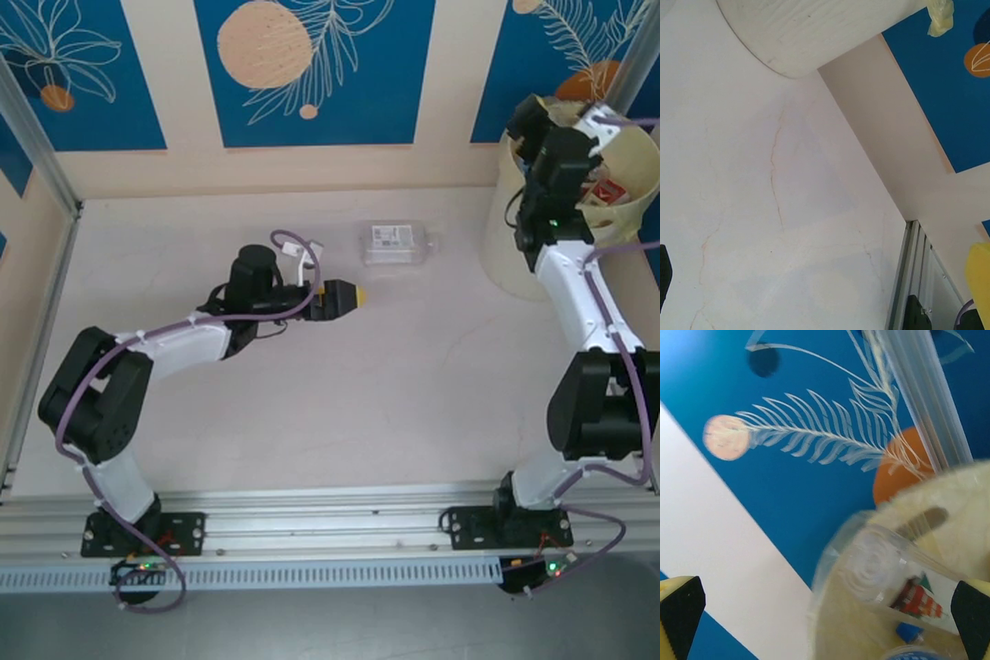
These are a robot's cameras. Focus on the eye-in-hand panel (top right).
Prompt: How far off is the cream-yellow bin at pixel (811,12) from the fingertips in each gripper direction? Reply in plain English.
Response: Relative to the jaws and in their own frame, the cream-yellow bin at pixel (811,12) is 0 inches left, 3 inches up and 13 inches forward.

